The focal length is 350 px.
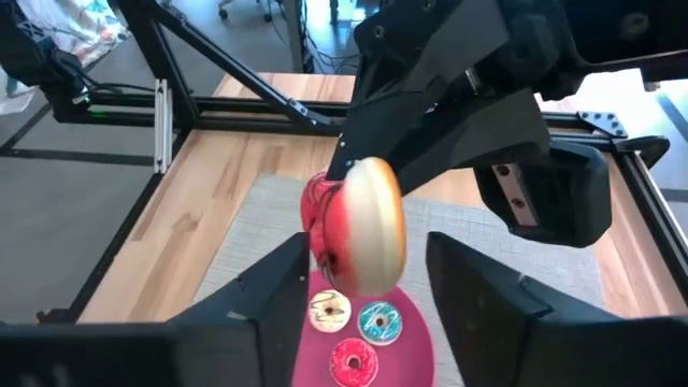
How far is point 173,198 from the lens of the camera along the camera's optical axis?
0.545 metres

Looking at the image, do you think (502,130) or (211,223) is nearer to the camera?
(502,130)

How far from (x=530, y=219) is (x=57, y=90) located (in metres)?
0.785

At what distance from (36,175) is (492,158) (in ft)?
7.377

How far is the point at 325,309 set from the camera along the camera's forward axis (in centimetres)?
40.7

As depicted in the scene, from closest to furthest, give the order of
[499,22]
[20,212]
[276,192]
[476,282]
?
[476,282] → [499,22] → [276,192] → [20,212]

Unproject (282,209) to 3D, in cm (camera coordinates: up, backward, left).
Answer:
(-2.3, -52.3, 9.2)

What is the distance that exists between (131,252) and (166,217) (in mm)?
66

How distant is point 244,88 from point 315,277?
0.454 meters

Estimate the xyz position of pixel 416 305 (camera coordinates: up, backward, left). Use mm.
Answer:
(-127, -397, -82)

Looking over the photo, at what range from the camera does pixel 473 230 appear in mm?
486

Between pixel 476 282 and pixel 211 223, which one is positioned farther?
pixel 211 223

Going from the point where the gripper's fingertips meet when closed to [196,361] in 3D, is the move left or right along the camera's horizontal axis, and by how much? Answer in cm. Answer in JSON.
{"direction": "left", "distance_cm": 2.6}

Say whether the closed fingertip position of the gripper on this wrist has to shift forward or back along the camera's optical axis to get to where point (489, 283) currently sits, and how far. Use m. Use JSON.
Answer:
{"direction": "back", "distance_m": 0.037}

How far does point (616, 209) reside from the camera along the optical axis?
498mm

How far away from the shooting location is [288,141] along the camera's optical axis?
61.6 centimetres

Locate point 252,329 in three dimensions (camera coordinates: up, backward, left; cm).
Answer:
(-2.1, -5.5, 1.4)

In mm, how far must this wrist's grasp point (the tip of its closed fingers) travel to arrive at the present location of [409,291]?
347

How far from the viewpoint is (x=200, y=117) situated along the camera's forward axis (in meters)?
0.639

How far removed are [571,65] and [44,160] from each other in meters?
2.330

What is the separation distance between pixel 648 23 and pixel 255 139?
1.872ft

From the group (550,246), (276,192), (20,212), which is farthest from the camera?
(20,212)

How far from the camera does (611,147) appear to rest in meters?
0.559

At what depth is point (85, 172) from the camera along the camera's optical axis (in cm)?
172.2

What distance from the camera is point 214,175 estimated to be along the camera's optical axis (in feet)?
1.876

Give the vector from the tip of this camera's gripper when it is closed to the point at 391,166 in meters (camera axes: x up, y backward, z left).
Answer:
(0.028, -0.013, -0.006)
